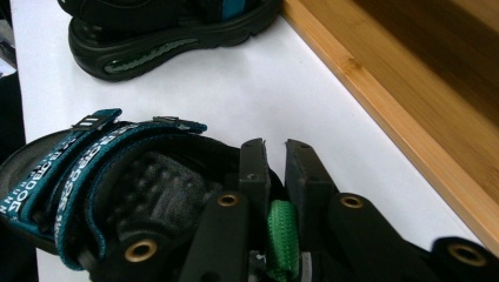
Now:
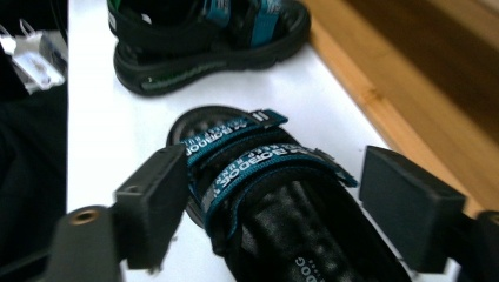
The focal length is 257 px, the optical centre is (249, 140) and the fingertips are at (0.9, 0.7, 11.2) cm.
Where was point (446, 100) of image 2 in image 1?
[422, 65]
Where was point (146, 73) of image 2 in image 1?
[108, 54]
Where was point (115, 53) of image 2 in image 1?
[70, 33]
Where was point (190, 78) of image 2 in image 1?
[158, 57]
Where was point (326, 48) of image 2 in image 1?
[301, 18]
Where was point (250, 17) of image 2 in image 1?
out of view
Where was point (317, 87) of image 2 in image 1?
[295, 60]
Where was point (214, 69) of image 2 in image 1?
[185, 47]
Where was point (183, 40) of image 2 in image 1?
[146, 15]
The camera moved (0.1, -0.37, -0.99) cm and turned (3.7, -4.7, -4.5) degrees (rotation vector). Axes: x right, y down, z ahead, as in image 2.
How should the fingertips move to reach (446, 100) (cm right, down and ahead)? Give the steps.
In image 1: (422, 65)
Lens distortion: small
Without the rotation = (422, 65) rotated by (-3.7, 4.7, 4.5) degrees = (457, 94)
Shift in x = 457 - 446 = 11 px
Pixels from centre = 457 - 249 = 208 px
Depth = (focal length * move right - pixels from centre * move ahead) / shift = (257 * 0.1 - 208 * (-0.99)) / 11 = (25.7 - (-205.92)) / 11 = 231.62 / 11 = 21.1 cm
Right of the camera: about 16.4 cm
Down from the camera: about -3.4 cm
From the fingertips = (right, down, depth) - fingertips = (16.4, -3.4, 21.1) - (0.9, 0.7, 11.2) = (15.5, -4.1, 9.9) cm
Would closing now pinch that exact spot? no
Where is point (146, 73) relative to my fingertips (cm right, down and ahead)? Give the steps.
In image 1: (108, 54)
Lens distortion: small
Without the rotation = (108, 54) rotated by (-3.7, 4.7, 4.5) degrees = (143, 66)
Shift in y = 66 - 73 = -7 px, too small to triangulate
Depth by eye: about 21.9 cm
Right of the camera = (x - centre x) * depth / focal length = (146 - 249) * 21.9 / 257 = -8.8 cm
Down from the camera = (y - centre y) * depth / focal length = (73 - 140) * 21.9 / 257 = -5.7 cm
From the fingertips = (right, down, depth) - fingertips = (-8.8, -5.7, 21.9) - (0.9, 0.7, 11.2) = (-9.7, -6.4, 10.7) cm
Would closing now pinch that exact spot? no
